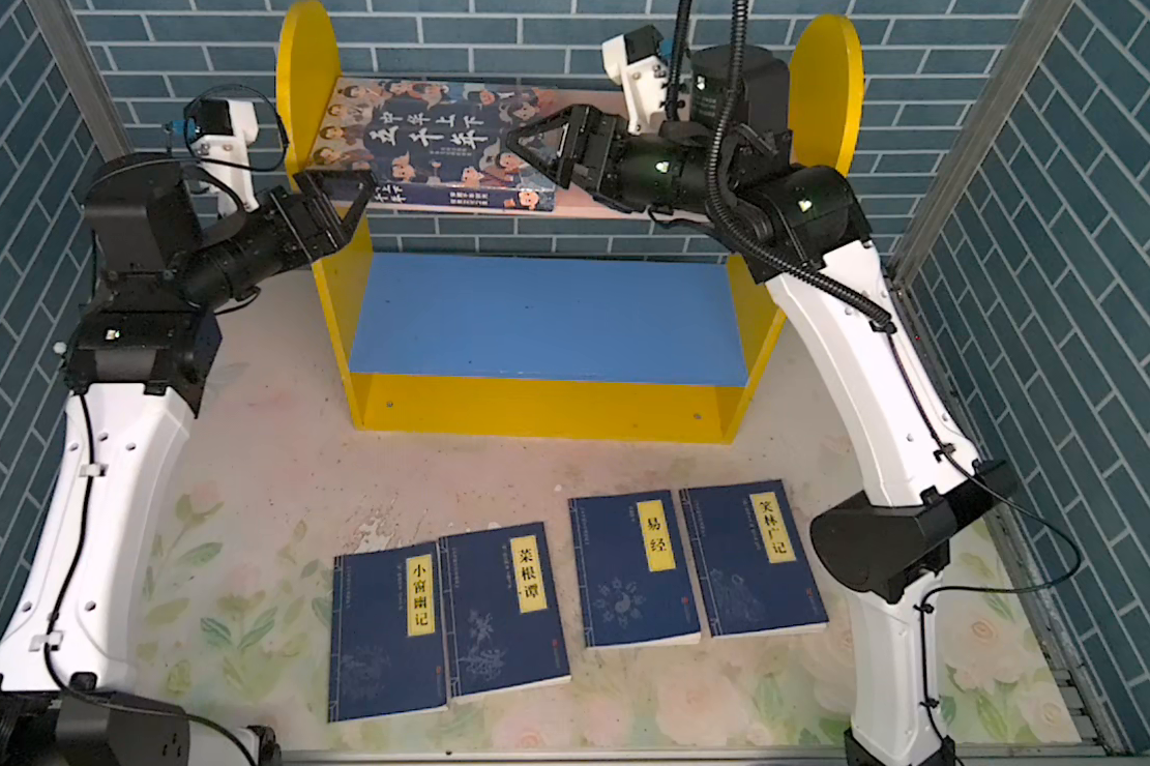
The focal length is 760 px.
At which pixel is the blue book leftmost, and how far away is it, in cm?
(387, 604), 88.2 cm
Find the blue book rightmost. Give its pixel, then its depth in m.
(755, 572), 0.907 m
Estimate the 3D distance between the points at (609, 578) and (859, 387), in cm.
47.4
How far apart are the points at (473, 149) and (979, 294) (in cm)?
80.2
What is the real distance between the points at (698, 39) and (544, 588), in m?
0.71
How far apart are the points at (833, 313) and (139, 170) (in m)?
0.47
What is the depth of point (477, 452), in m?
1.03
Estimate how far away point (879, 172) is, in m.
1.14
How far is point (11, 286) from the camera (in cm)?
87.4
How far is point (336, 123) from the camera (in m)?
0.77
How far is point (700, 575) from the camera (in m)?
0.91
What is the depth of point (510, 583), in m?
0.90
